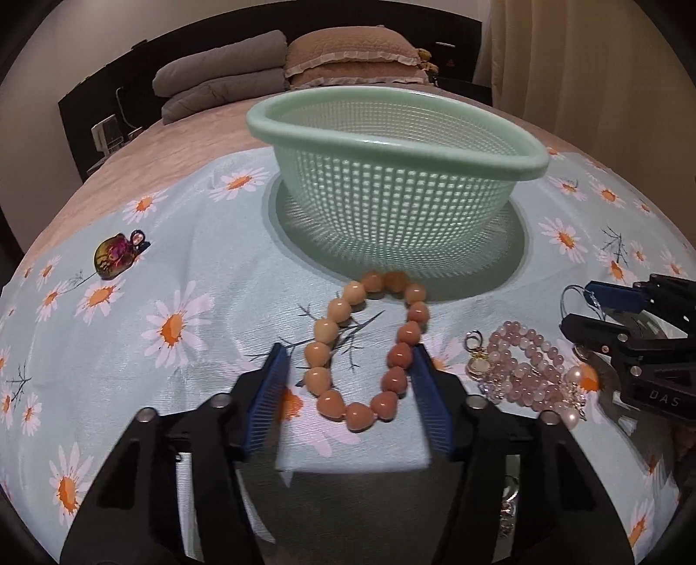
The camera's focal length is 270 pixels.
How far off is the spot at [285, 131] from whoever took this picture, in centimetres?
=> 10.1 centimetres.
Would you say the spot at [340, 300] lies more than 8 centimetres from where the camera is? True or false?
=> True.
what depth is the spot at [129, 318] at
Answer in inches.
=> 5.1 inches.
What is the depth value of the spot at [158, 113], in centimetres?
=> 104.9 centimetres.
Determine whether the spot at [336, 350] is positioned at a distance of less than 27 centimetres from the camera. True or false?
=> True.
